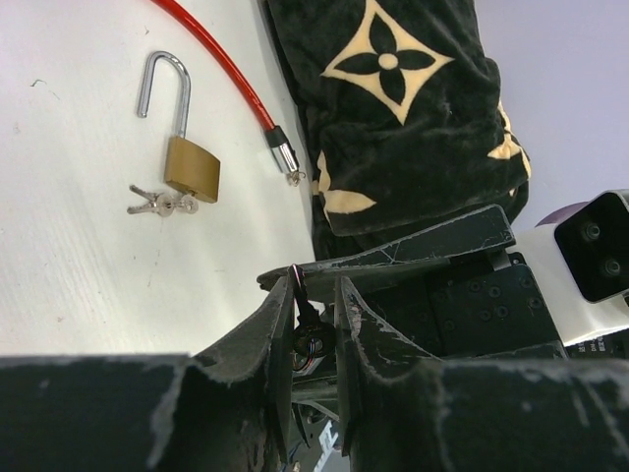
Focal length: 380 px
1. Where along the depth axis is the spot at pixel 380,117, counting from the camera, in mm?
496 mm
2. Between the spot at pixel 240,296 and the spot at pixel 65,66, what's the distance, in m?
0.25 m
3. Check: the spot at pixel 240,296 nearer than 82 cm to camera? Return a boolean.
true
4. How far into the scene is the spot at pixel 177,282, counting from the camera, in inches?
13 in
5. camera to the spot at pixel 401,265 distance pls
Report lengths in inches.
7 in
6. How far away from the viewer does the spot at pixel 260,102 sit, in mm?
467 mm
